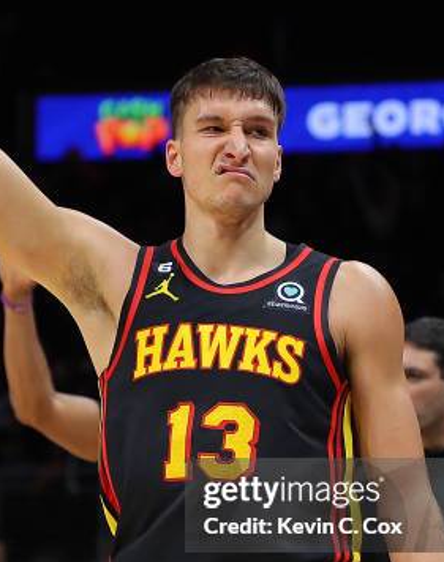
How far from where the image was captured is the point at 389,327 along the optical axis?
7.48 meters

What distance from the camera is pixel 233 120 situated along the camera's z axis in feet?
25.3

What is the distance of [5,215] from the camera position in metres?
7.59

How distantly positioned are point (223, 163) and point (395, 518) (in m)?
0.84

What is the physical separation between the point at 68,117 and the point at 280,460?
30.5 metres

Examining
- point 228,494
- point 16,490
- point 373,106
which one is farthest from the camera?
point 373,106

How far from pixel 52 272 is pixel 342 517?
0.97 meters

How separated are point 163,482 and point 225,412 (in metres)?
0.19

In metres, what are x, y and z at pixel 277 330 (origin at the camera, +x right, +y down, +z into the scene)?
(0.11, 0.10, 7.38)

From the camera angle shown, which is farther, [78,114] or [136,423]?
[78,114]

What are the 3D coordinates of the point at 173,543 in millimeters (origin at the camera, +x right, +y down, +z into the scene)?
(-98, 526, 7175)

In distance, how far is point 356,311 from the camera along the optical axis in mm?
7459

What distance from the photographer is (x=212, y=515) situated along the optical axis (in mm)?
7200

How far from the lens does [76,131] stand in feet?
123

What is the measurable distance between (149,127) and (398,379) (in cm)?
2942

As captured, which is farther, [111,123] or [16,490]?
[111,123]

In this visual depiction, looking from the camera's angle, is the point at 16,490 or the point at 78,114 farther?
the point at 78,114

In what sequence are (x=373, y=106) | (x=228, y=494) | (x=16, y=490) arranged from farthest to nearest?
(x=373, y=106) > (x=16, y=490) > (x=228, y=494)

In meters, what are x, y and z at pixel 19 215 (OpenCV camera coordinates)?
(-0.43, -0.14, 7.61)

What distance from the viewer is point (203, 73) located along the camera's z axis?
7845mm

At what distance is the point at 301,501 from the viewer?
7.14 meters

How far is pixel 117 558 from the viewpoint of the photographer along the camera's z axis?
7.41 m

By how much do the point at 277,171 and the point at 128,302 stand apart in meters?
0.49
